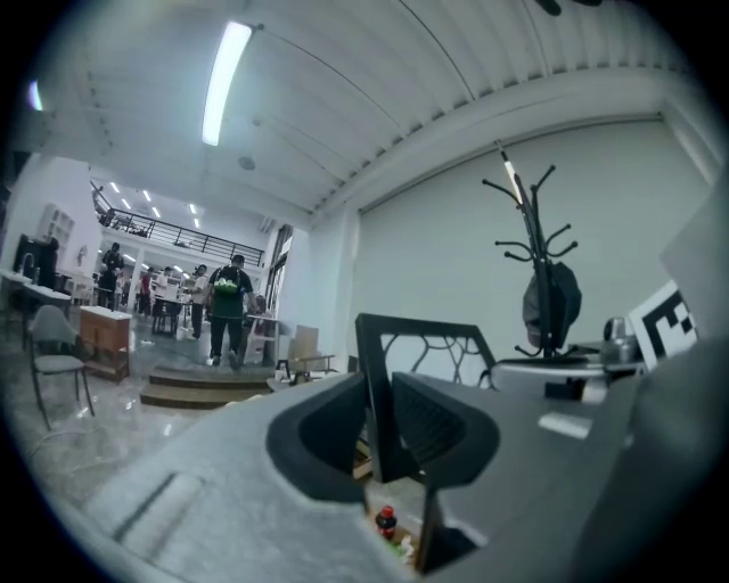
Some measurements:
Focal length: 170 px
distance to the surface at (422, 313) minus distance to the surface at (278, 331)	-106 centimeters
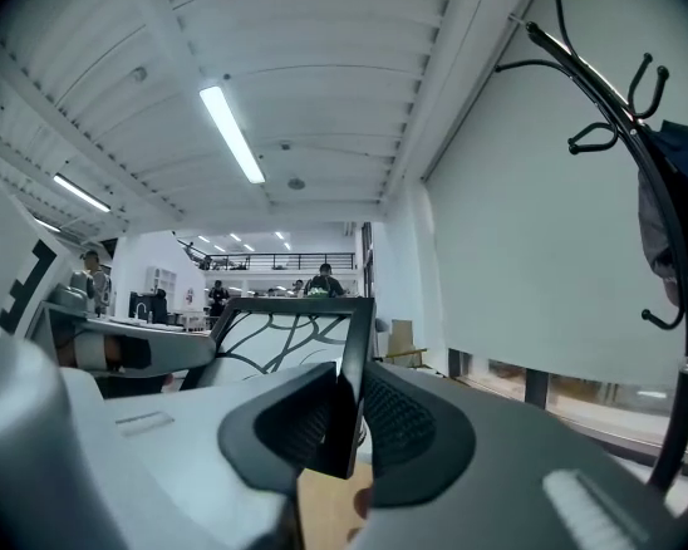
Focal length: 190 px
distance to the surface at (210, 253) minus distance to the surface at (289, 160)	224 centimeters
